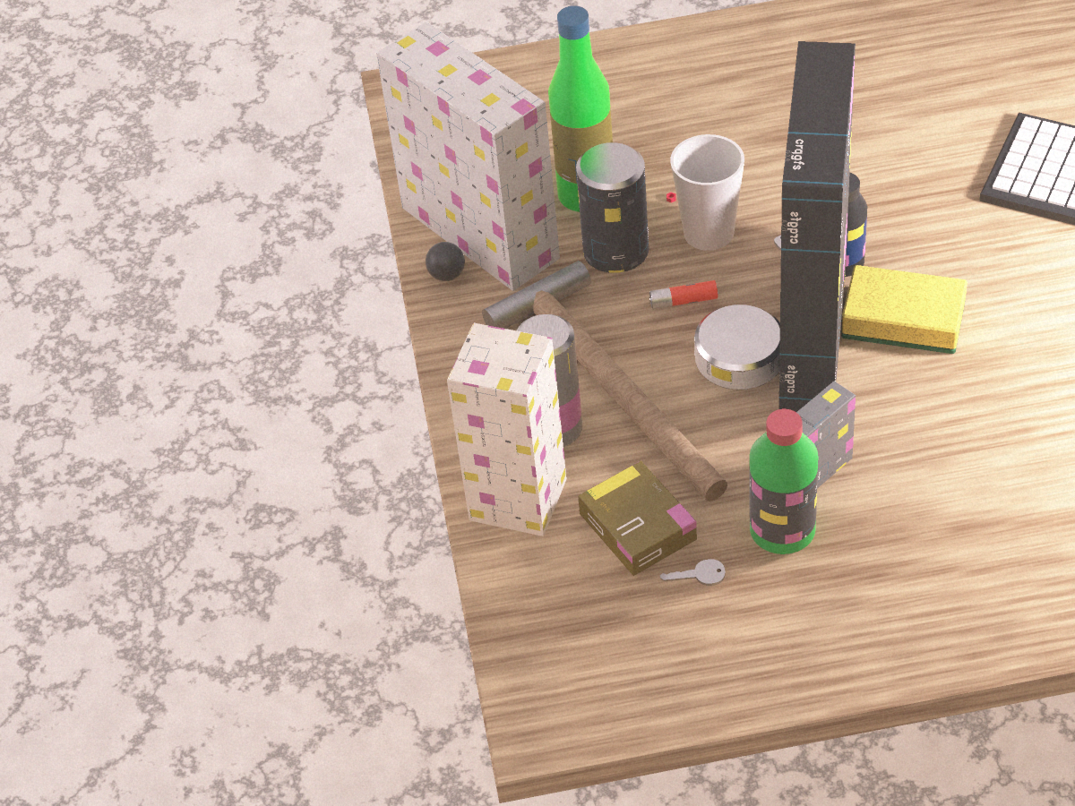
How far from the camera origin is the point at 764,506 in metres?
1.889

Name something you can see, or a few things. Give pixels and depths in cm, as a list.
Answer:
- box (814, 219): 183.6 cm
- can (738, 347): 204.9 cm

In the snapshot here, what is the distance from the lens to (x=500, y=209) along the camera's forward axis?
208.6cm

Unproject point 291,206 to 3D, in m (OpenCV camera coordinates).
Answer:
(-0.369, -0.295, 3.279)

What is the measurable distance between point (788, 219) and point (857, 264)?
1.041 feet

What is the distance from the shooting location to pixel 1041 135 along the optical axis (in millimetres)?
2232

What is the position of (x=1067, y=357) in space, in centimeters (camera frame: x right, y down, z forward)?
(49.9, -4.3, 205.6)

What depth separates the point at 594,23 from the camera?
3.506m

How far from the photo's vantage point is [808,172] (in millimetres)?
1819

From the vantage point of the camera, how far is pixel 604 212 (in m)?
2.105

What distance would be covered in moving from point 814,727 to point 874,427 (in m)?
0.328

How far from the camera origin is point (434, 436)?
6.727ft

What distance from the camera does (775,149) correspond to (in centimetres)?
227.3

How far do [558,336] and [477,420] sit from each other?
127mm

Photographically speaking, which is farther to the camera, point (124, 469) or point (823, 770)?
point (124, 469)

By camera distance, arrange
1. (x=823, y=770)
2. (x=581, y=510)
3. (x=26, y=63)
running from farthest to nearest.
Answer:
(x=26, y=63) → (x=823, y=770) → (x=581, y=510)

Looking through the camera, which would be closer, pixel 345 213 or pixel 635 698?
pixel 635 698

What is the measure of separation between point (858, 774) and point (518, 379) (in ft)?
3.130
